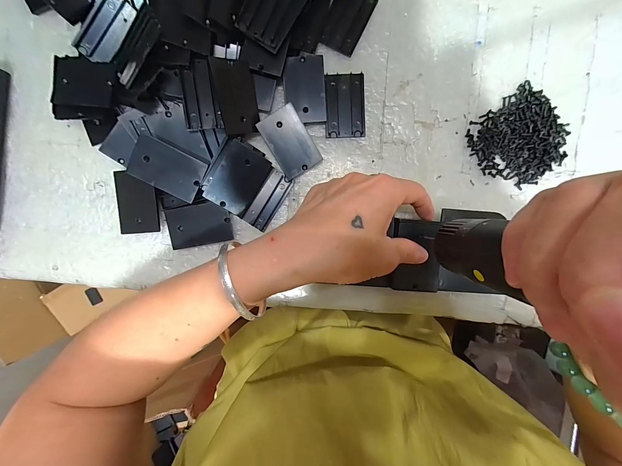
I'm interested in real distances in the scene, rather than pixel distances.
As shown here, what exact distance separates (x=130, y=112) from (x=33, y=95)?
10.6 centimetres

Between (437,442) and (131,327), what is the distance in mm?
202

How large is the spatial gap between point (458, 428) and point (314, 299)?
5.42 inches

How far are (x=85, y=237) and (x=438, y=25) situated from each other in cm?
37.3

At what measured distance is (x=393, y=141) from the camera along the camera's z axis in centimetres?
24.5

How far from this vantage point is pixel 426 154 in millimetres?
245

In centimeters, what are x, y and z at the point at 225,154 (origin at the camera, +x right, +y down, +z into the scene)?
(-7.1, -6.5, 22.3)

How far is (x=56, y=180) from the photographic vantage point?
0.790ft

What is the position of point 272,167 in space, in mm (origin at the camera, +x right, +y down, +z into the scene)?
(-34, -59, 241)

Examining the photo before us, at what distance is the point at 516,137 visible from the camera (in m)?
0.24

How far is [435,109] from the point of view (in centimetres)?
24.3

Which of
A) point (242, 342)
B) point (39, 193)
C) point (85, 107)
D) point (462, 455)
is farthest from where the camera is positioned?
point (242, 342)

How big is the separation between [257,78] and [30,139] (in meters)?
0.21

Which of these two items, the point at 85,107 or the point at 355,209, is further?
the point at 85,107

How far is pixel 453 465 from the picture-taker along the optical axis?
0.472 ft

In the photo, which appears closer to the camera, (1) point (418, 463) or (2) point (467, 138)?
(1) point (418, 463)

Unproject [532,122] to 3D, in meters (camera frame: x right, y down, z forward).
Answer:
(0.198, -0.098, 0.237)

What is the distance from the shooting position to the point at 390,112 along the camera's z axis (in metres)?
0.24

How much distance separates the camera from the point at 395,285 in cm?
22.4

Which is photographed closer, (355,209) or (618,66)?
(355,209)

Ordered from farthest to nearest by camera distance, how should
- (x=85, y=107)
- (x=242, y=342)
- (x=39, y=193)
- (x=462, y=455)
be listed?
(x=242, y=342)
(x=39, y=193)
(x=85, y=107)
(x=462, y=455)

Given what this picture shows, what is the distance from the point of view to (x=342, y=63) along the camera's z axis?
0.24m

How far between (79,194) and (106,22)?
0.14 meters
